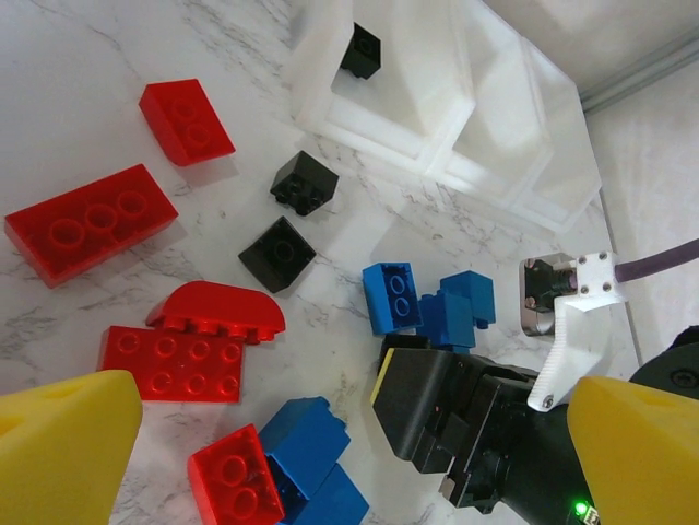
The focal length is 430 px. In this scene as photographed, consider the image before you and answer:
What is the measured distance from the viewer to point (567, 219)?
48.0cm

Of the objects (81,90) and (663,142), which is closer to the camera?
(81,90)

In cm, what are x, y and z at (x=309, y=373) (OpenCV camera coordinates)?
(-2.4, 7.0, 26.5)

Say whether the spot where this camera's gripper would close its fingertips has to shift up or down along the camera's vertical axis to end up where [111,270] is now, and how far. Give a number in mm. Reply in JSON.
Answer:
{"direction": "up", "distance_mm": 25}

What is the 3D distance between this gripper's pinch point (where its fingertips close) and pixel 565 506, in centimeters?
13.0

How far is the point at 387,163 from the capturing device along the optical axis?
0.372 m

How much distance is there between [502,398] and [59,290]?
207 millimetres

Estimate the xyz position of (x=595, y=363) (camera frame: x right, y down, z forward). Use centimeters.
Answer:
(12.1, 5.0, 20.7)

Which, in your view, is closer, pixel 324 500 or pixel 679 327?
pixel 324 500

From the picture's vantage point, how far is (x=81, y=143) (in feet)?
0.721

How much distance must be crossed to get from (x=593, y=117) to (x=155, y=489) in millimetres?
890

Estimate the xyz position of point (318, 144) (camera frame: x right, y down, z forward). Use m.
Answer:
(-0.023, -0.088, 0.327)

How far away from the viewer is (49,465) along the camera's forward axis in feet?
0.216

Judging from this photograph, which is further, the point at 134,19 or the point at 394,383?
the point at 134,19

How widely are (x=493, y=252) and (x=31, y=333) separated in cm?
38.5

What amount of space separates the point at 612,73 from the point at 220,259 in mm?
798

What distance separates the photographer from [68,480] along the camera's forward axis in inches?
2.78

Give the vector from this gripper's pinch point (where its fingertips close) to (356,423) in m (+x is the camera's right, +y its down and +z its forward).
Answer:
(0.005, 0.076, 0.180)

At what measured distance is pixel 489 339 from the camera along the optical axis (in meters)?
0.392

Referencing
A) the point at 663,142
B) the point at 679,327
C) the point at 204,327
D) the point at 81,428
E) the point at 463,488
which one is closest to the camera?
the point at 81,428

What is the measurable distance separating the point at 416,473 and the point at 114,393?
261 mm

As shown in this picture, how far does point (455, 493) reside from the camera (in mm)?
187

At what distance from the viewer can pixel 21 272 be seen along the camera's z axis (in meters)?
0.189

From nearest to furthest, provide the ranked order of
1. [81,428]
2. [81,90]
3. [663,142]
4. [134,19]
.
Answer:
[81,428]
[81,90]
[134,19]
[663,142]

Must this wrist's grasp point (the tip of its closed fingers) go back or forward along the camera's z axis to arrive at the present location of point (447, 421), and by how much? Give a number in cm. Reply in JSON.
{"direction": "forward", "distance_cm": 11.0}

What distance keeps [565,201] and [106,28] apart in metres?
0.465

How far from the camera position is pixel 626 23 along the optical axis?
644mm
